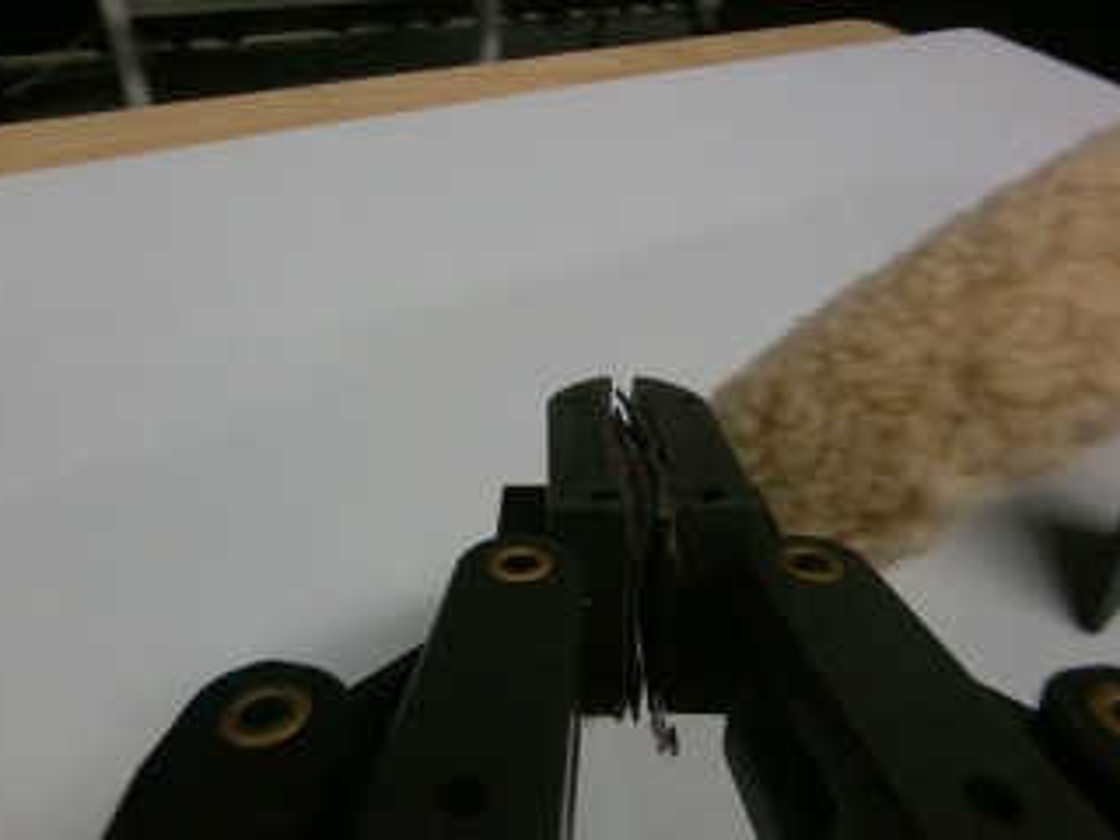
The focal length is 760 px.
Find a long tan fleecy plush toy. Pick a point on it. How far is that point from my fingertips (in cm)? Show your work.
Where the fingertips would meet: pixel (614, 471), depth ≈ 11.4 cm
Long tan fleecy plush toy: pixel (1016, 341), depth ≈ 7.8 cm
Forward = object depth - fingertip depth = 7.8 - 11.4 = -3.6 cm
Right of the fingertips ≈ 3.8 cm
Down from the fingertips ≈ -1.6 cm
Total distance = √(forward² + right² + down²) = √((-3.6)² + 3.8² + (-1.6)²) = 5.5 cm
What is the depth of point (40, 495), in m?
0.184
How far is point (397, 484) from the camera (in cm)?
19.9
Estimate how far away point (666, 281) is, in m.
0.279
